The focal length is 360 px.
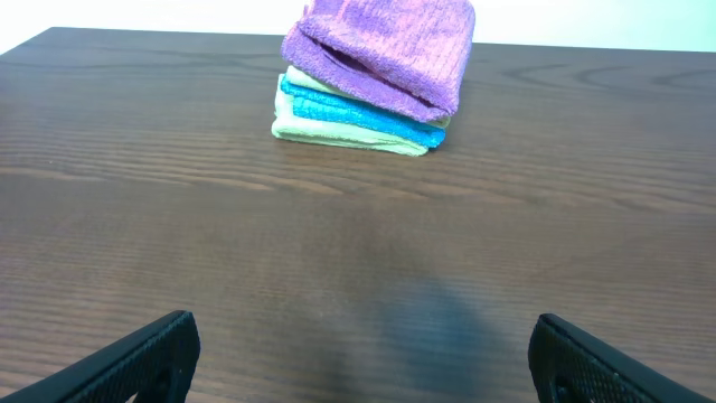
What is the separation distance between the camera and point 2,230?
292mm

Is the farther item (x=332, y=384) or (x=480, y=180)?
(x=480, y=180)

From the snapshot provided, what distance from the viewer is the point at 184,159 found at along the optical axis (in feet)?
1.167

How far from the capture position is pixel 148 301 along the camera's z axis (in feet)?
0.813

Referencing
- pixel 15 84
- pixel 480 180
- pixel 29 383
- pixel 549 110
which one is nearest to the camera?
pixel 29 383

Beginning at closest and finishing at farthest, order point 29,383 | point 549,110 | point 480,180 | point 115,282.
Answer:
1. point 29,383
2. point 115,282
3. point 480,180
4. point 549,110

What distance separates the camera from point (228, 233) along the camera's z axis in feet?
0.956

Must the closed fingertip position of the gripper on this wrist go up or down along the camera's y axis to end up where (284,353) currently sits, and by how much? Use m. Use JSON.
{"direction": "down", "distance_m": 0.060}

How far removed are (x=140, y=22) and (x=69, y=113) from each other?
0.880 feet

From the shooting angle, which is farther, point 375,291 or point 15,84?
point 15,84

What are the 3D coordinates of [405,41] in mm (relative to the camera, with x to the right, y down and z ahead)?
(39, -139, 314)

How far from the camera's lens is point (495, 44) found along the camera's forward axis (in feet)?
1.823

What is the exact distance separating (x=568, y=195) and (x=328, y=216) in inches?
8.50

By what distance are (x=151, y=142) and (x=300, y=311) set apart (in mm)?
258

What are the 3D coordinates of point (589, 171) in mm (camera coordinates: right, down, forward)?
(220, -29, 347)

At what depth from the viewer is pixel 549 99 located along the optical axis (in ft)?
1.455

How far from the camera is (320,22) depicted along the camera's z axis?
29.1 cm

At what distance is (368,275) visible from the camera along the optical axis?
264 millimetres

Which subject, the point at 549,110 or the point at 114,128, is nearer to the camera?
the point at 114,128

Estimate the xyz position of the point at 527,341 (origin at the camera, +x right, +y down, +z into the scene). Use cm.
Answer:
(10.7, 8.9, 23.0)

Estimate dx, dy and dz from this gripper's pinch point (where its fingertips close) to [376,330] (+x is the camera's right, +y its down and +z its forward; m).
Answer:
(0.011, 0.049, 0.140)

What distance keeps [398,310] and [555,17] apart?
1.783 ft

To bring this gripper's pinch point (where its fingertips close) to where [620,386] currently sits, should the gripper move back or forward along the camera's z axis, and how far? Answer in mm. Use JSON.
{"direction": "back", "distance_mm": 32}

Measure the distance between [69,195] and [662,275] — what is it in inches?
19.25

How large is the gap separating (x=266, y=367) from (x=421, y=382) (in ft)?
0.304

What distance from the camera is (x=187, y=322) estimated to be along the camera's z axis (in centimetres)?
9.2

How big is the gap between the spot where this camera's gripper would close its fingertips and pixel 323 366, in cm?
14.2
